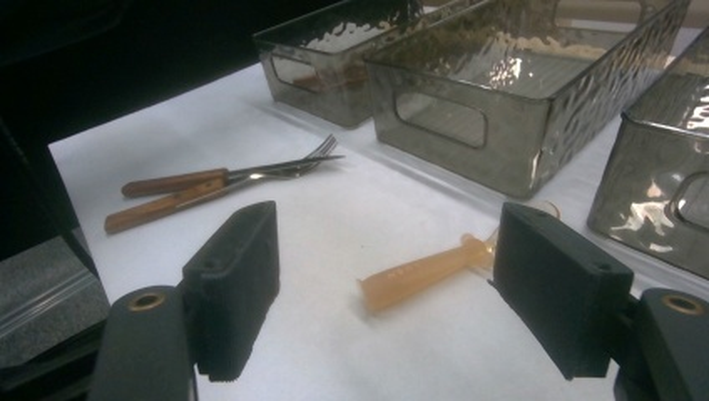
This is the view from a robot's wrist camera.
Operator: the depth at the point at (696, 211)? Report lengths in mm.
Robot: 170 mm
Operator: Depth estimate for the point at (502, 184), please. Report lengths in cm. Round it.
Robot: 25 cm
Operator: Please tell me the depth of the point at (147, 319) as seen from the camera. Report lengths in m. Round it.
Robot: 0.06 m
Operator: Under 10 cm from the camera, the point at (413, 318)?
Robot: no
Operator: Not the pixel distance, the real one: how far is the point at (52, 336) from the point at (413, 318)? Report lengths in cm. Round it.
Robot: 129 cm
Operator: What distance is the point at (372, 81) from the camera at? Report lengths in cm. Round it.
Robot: 30 cm
